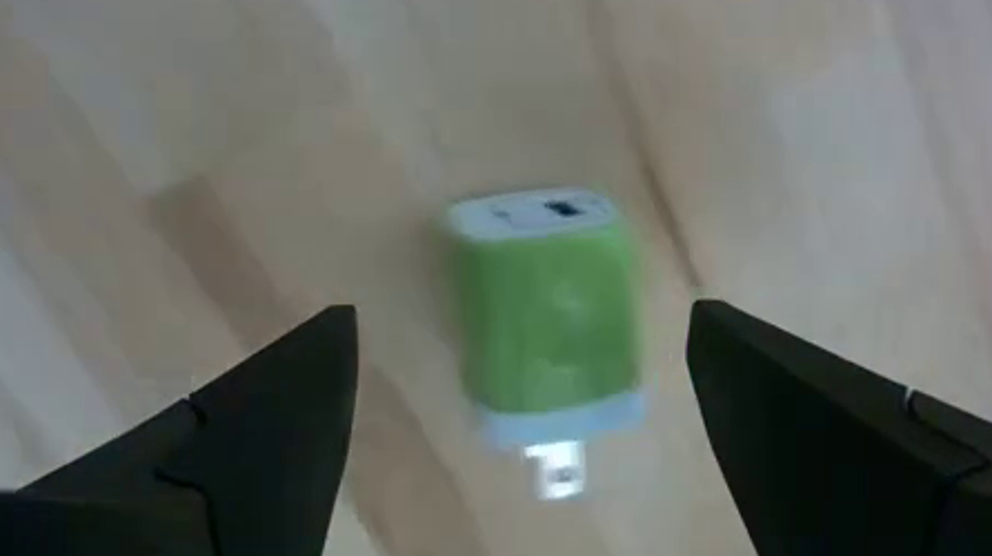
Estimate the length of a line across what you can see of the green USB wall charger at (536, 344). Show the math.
True size ≈ 3.0 cm
Endpoints: (465, 352), (638, 334)
Size in pixels = √((638 - 465)² + (352 - 334)²) = 174 px
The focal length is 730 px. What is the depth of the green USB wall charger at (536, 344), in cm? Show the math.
Depth = focal length × true size / size in pixels = 730 × 3.0 / 174 = 12.6 cm
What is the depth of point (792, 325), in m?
0.15
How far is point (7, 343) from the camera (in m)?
0.14
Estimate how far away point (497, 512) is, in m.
0.15
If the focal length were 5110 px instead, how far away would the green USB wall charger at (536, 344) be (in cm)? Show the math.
Depth = focal length × true size / size in pixels = 5110 × 3.0 / 174 = 88.1 cm
